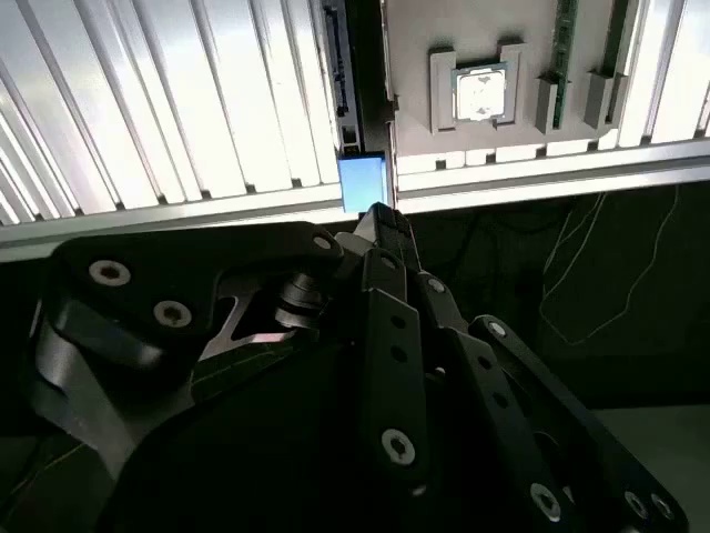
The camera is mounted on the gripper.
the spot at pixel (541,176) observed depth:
36 centimeters
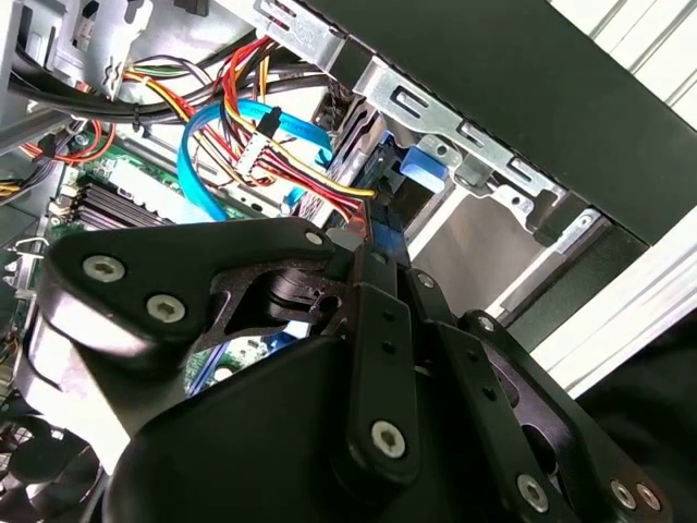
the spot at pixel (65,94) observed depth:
21 centimeters
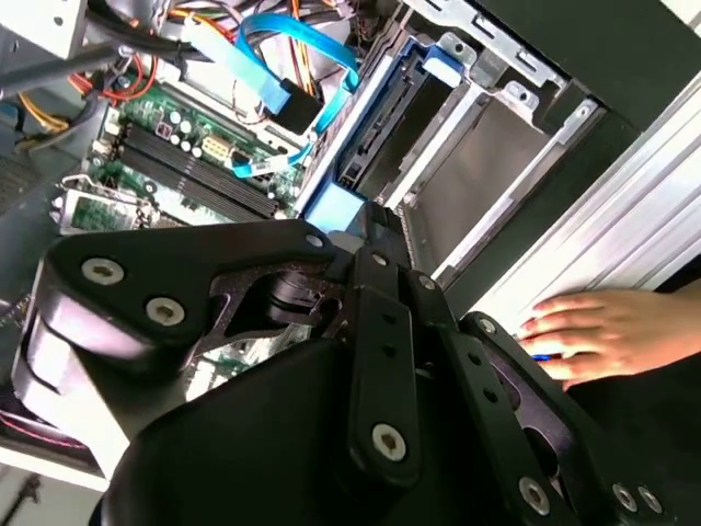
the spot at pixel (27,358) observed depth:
8 centimeters
